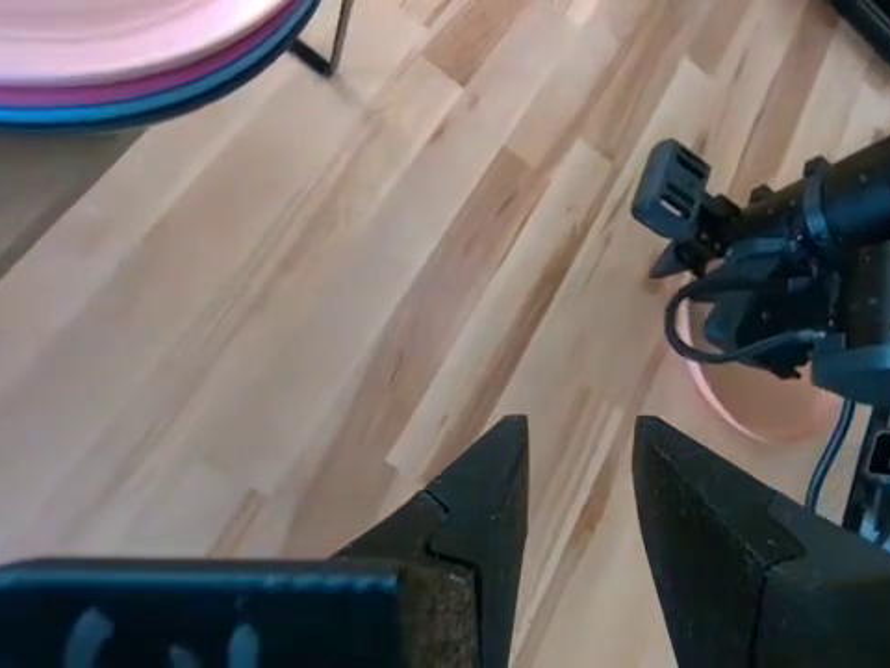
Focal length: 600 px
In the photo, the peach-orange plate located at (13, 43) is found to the left of the gripper.
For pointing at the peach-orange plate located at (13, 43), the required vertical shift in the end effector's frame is up.
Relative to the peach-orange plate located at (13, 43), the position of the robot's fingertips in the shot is lower.
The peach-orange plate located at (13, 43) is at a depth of 15.6 cm.
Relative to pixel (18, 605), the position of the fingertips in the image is higher.
